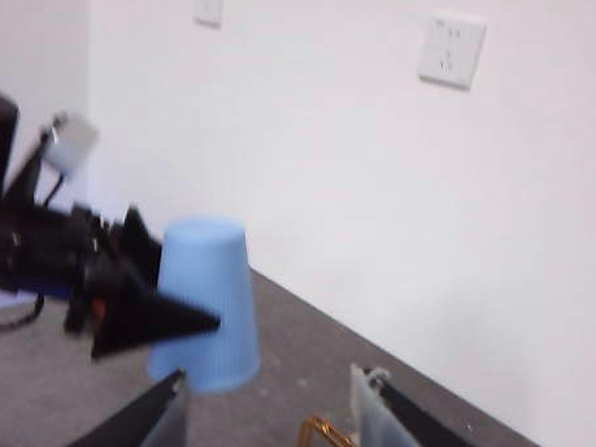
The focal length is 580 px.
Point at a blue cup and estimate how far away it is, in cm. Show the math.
Location: (204, 267)
Opposite edges: (203, 217), (203, 391)
Span in pixels = 391 - 217 = 174 px
Real span ~ 11.7 cm
Distance from the camera = focal length * real span / span in pixels = 580 * 11.7 / 174 = 39.0 cm
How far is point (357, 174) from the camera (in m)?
0.962
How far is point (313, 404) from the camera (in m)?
0.866
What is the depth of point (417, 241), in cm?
92.0
